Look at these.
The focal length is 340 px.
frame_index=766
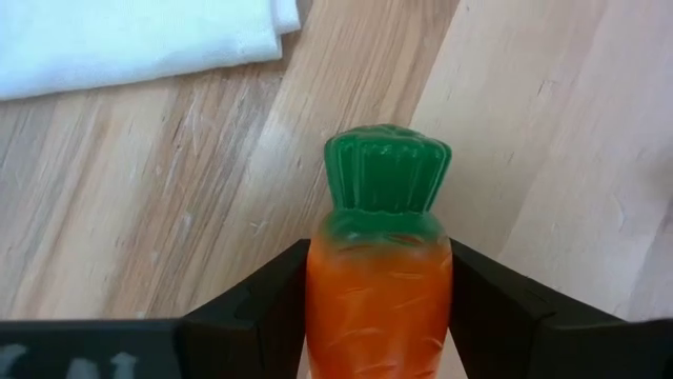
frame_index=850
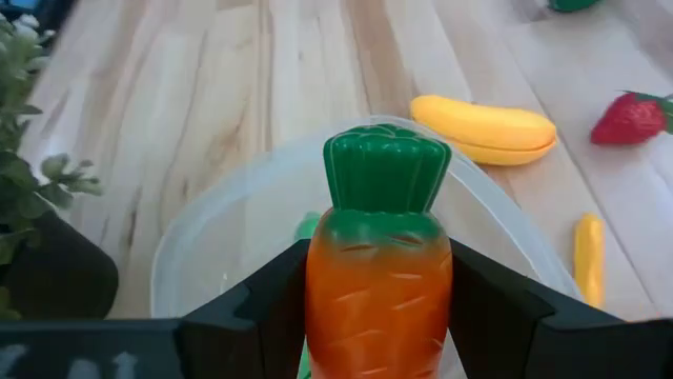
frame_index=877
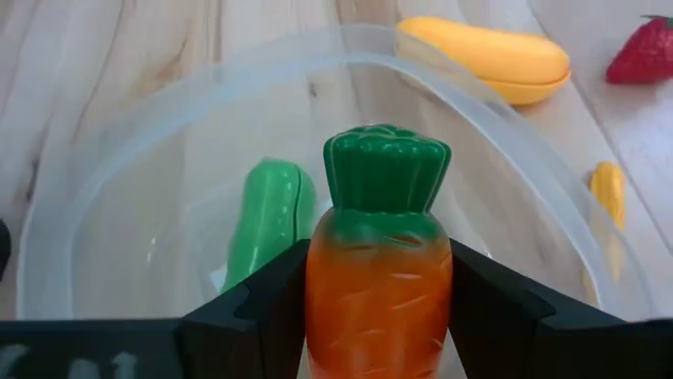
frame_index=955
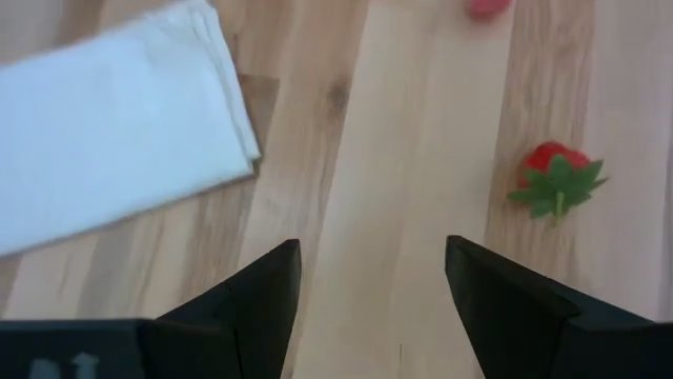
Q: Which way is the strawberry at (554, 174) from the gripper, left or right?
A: right
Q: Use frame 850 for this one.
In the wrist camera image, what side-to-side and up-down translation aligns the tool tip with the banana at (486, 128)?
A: right by 8.0 cm; up by 2.1 cm
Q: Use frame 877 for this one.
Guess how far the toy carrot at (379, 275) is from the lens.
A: approximately 7.9 cm
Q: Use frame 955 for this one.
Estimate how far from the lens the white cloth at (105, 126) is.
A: approximately 21.1 cm
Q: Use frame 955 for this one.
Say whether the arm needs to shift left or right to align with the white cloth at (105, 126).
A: left
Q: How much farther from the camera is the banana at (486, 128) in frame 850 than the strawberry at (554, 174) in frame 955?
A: 4.6 cm
